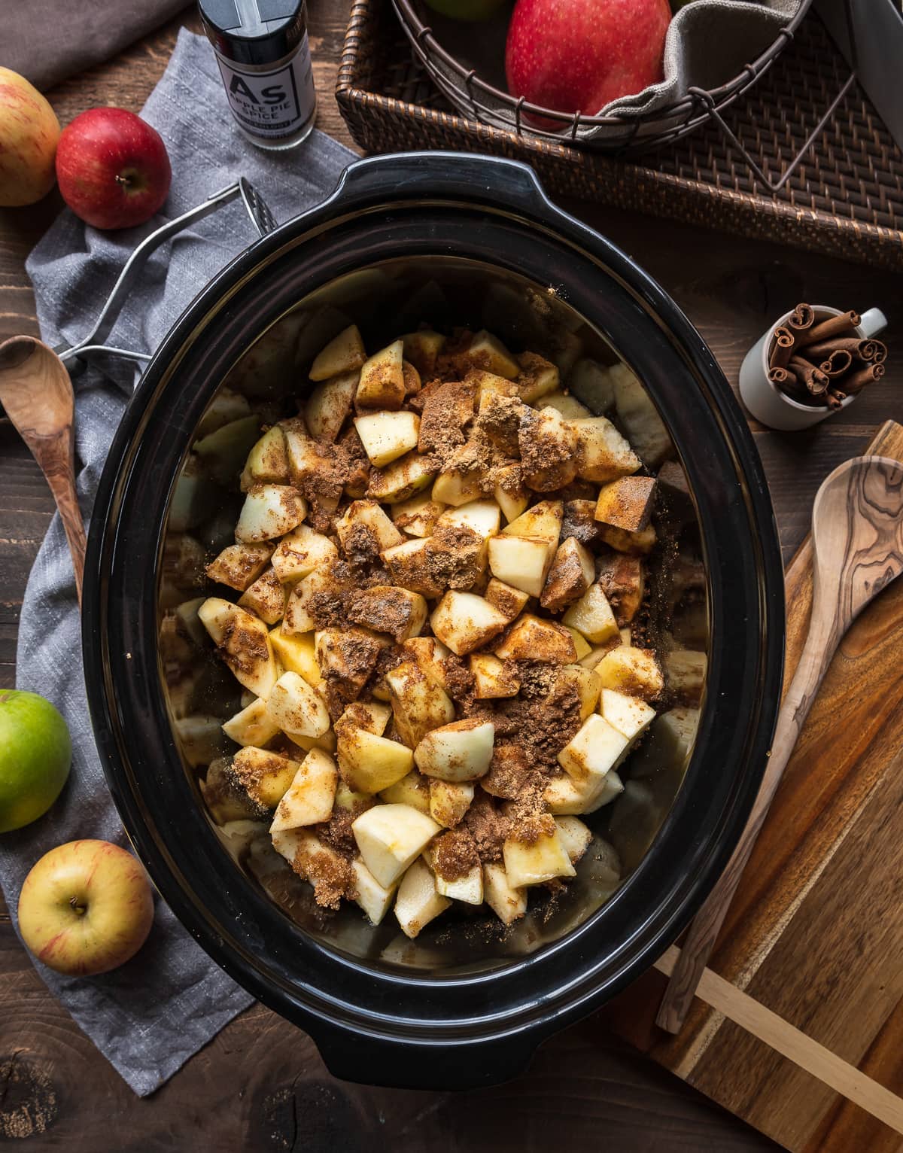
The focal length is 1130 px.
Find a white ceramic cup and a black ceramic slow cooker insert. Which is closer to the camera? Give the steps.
White ceramic cup: pixel (773, 396), depth ≈ 48.2 cm
Black ceramic slow cooker insert: pixel (194, 505), depth ≈ 43.4 cm
Compare the depths: 43.4 < 48.2
Closer: black ceramic slow cooker insert
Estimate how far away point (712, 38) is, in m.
0.45
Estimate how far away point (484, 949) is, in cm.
43.2
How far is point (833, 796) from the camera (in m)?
0.48
